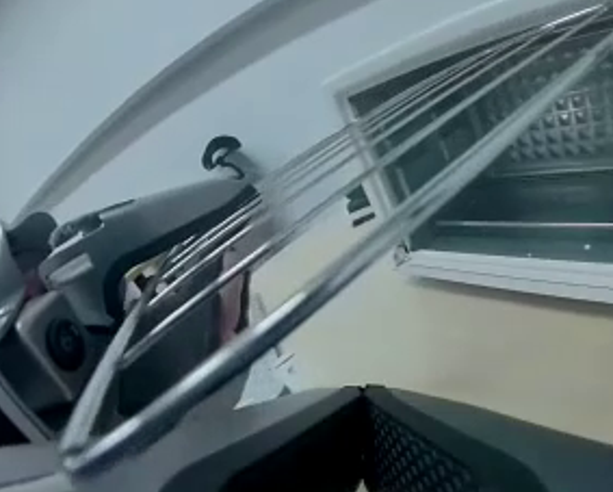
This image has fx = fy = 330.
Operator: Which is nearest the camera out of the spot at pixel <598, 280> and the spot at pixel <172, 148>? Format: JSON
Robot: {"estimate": "spot at pixel <598, 280>"}
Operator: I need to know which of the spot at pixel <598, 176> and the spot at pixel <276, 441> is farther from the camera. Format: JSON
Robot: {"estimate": "spot at pixel <598, 176>"}
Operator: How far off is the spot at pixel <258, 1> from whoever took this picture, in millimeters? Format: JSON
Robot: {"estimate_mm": 1061}
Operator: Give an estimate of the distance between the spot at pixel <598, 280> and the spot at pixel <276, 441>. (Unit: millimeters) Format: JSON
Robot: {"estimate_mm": 286}
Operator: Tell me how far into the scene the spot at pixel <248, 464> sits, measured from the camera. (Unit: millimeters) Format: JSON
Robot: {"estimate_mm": 67}
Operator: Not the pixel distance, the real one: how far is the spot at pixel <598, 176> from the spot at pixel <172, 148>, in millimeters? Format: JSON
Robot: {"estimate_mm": 1819}
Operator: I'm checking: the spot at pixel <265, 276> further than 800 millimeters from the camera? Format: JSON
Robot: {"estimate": false}
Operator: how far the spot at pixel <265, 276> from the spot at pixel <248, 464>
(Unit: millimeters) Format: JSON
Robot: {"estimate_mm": 603}
